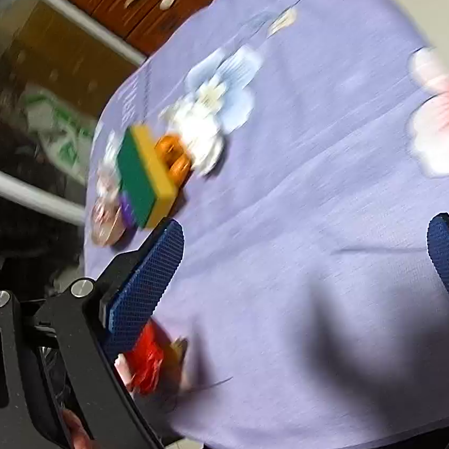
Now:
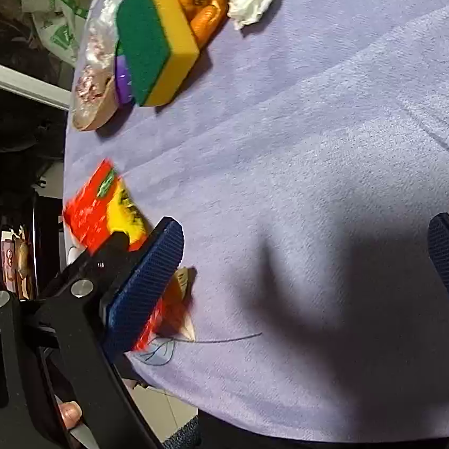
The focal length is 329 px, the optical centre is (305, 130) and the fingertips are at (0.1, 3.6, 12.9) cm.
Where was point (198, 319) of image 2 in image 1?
[192, 374]
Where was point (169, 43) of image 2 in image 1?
[155, 189]
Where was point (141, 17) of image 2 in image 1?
[134, 167]
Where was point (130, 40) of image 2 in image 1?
[129, 182]
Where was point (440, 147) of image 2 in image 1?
[322, 248]
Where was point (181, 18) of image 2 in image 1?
[161, 169]
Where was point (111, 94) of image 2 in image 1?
[120, 219]
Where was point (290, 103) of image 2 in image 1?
[236, 226]
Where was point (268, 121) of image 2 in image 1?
[224, 238]
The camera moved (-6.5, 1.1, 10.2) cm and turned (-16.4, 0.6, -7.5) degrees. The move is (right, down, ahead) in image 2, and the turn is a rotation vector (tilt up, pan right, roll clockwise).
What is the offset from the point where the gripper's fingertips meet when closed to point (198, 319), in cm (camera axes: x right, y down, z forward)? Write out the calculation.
Same point in image 1: (192, 374)
Lens distortion: too large to triangulate
Depth: about 19.9 cm
Right of the camera: about -7.7 cm
Down from the camera: about 13.6 cm
From the fingertips = (right, down, depth) - fingertips = (-7.7, 13.6, 19.9) - (0.1, 3.6, 12.9) = (-7.8, 10.0, 7.0) cm
Between the fingers? no
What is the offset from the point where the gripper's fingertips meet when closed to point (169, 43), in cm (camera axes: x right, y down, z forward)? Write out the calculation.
Same point in image 1: (155, 189)
Lens distortion: too large to triangulate
Depth: about 21.4 cm
Right of the camera: about -9.7 cm
Down from the camera: about -6.2 cm
From the fingertips = (right, down, depth) - fingertips = (-9.7, -6.2, 21.4) - (0.1, 3.6, 12.9) = (-9.8, -9.8, 8.5) cm
Between the fingers? no
